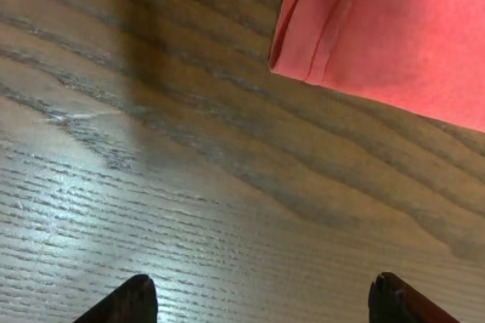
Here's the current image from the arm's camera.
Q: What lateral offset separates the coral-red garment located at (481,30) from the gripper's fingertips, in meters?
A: Around 0.087 m to the right.
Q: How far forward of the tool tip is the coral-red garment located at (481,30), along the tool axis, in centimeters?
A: The coral-red garment located at (481,30) is 9.1 cm ahead.
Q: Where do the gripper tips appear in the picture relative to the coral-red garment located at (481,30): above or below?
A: In the picture, the gripper tips are below the coral-red garment located at (481,30).
